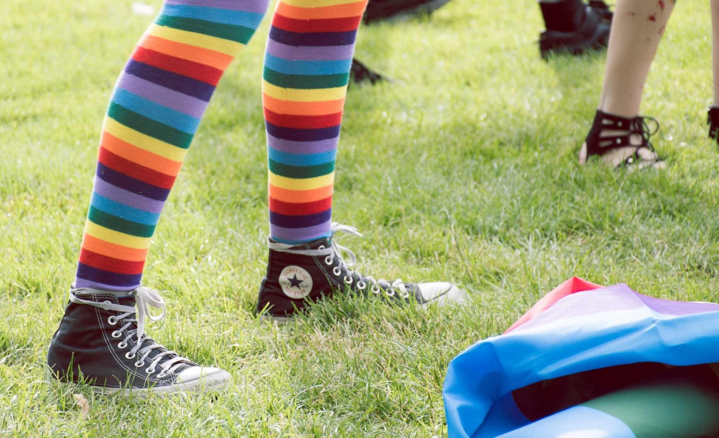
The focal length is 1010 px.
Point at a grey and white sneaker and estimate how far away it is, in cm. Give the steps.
Position in the image: (334, 278)
Endpoints: (267, 273), (464, 291)
Apparent span = √((464 - 267)² + (291 - 273)²) = 198 px
Real span ≈ 28.0 cm
Depth = focal length · real span / apparent span = 1010 · 28.0 / 198 = 142.8 cm
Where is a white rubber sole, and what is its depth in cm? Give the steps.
Position in the image: (167, 390)
Endpoints: (47, 378), (228, 384)
Apparent span = √((228 - 47)² + (384 - 378)²) = 181 px
Real span ≈ 22.3 cm
Depth = focal length · real span / apparent span = 1010 · 22.3 / 181 = 124.4 cm
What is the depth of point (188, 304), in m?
1.467
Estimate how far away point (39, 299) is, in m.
1.444
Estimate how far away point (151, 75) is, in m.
1.140
